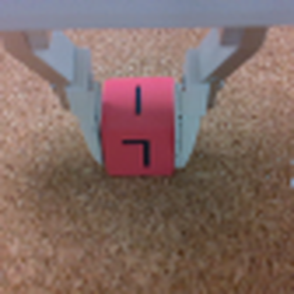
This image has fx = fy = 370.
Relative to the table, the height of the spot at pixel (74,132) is 0.00 m.
